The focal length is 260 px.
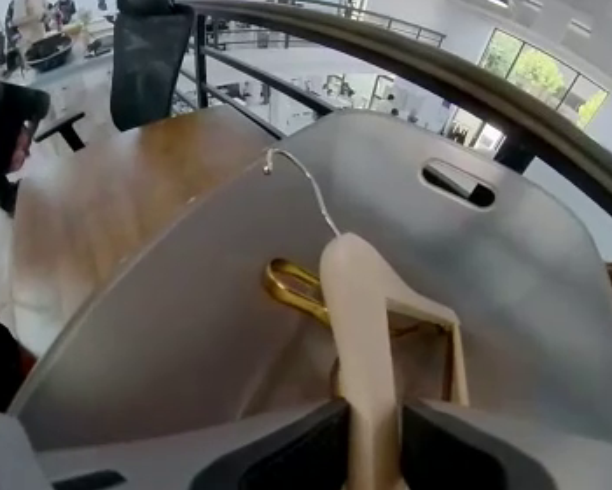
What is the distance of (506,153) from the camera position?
36.0cm

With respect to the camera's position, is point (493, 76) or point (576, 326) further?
point (493, 76)

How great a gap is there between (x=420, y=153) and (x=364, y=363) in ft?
0.643

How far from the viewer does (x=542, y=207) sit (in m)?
0.174

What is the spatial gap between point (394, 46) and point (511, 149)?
29.7 cm

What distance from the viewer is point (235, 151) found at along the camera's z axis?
23.87 inches

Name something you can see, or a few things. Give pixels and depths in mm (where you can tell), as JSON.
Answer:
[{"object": "gold hook", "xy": [291, 289]}, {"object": "pale wooden hanger", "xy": [362, 352]}, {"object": "container wall", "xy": [516, 247], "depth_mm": 133}]

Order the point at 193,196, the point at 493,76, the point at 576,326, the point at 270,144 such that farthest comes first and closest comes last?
the point at 270,144
the point at 193,196
the point at 493,76
the point at 576,326

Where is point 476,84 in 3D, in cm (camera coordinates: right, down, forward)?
(26.5, -27.7, 34.4)

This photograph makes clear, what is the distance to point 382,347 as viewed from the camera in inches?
3.88

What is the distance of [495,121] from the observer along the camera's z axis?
34.8 centimetres

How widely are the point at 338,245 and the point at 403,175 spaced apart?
8.2cm

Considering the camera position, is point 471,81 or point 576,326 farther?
point 471,81

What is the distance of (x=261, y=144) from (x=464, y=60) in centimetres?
46.7

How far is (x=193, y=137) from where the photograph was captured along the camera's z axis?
25.12 inches

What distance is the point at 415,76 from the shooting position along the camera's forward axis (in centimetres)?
42.7

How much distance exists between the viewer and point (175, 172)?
1.770ft

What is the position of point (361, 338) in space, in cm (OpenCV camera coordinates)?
(2.1, 3.7, 9.9)
